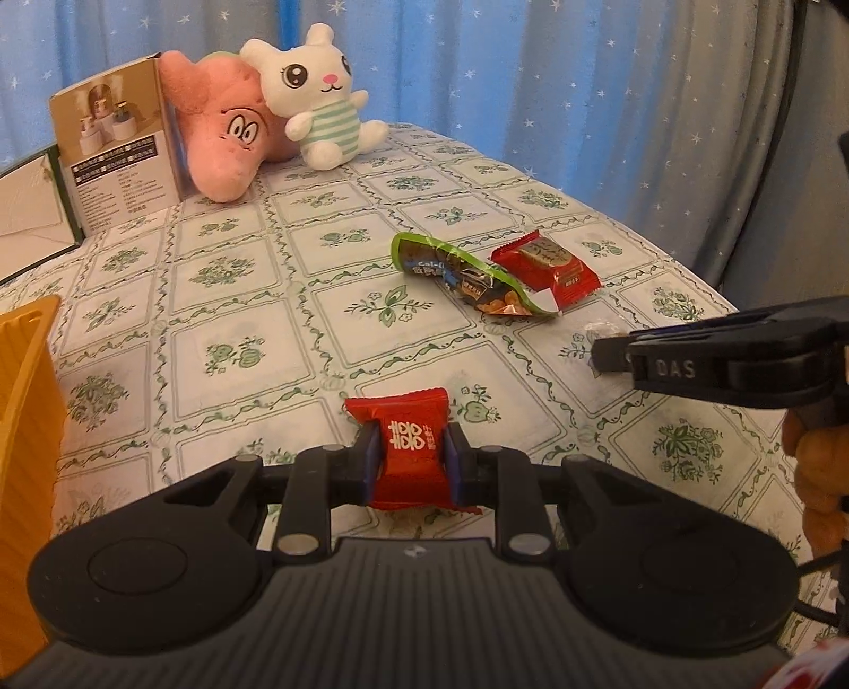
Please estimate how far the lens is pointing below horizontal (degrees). 46 degrees
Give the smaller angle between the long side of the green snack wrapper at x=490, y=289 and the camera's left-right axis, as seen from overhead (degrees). 31 degrees
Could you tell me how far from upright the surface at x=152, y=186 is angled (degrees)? 3 degrees
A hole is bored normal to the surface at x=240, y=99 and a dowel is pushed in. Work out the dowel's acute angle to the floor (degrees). 18 degrees
